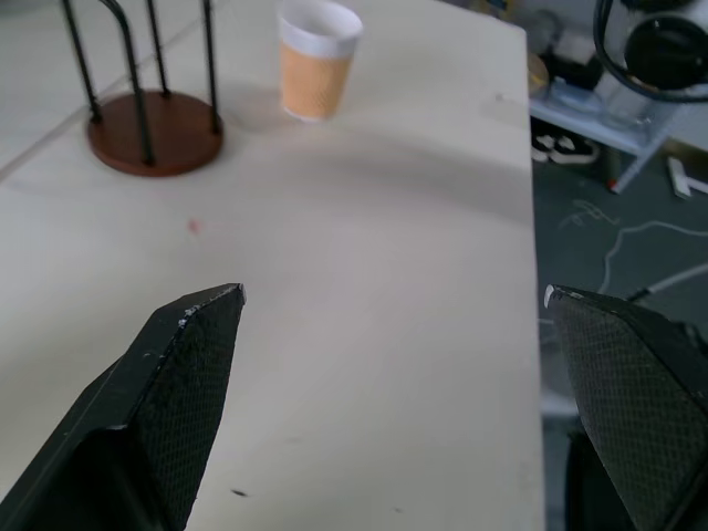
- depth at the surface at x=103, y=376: 7.0 cm
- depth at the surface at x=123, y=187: 30.7 cm
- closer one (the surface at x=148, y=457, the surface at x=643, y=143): the surface at x=148, y=457
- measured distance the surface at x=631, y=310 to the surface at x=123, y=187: 31.8 cm
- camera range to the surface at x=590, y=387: 8.4 cm
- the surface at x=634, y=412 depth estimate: 7.1 cm
